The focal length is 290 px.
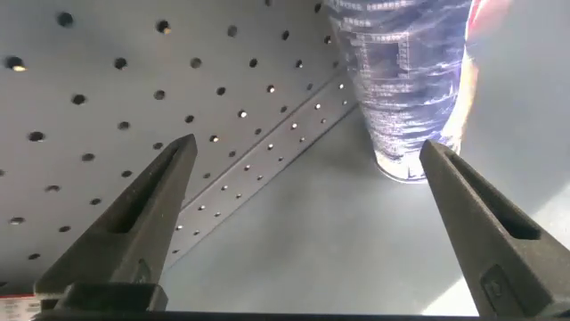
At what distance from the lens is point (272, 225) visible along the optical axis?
10.06 inches

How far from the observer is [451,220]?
0.332ft

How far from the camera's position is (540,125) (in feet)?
0.70

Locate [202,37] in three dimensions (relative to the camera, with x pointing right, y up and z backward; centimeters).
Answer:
(-4.2, 6.3, -14.6)

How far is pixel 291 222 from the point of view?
251mm

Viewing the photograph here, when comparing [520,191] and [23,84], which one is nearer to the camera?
[23,84]

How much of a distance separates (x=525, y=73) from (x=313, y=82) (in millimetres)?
173

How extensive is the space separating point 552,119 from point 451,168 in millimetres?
181

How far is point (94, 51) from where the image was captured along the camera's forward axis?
0.12 metres

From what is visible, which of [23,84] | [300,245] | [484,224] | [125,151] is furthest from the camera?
[300,245]

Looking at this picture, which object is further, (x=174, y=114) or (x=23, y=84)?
(x=174, y=114)

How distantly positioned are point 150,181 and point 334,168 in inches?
7.24

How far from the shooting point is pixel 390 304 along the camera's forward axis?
0.656ft

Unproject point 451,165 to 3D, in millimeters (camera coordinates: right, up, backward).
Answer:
(60, -1, -104)

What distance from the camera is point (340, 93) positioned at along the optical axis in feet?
0.82

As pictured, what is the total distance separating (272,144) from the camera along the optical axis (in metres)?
0.24

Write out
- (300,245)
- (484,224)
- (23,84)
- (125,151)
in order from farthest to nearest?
(300,245)
(125,151)
(23,84)
(484,224)

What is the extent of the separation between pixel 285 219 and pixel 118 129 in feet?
0.49

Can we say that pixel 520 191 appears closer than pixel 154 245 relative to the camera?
No

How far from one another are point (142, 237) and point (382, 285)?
0.590ft

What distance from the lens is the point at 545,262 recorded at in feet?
0.23

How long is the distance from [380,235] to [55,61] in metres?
0.22

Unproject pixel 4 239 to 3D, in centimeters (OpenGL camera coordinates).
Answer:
(-15.1, -4.1, -15.3)
